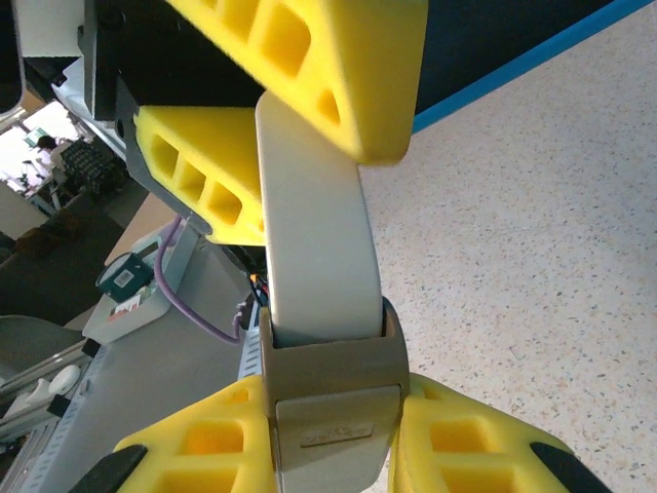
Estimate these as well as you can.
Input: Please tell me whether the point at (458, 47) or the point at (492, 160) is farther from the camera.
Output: point at (458, 47)
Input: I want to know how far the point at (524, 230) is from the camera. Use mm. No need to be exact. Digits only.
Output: 380
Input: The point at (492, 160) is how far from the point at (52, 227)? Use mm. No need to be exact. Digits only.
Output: 3204
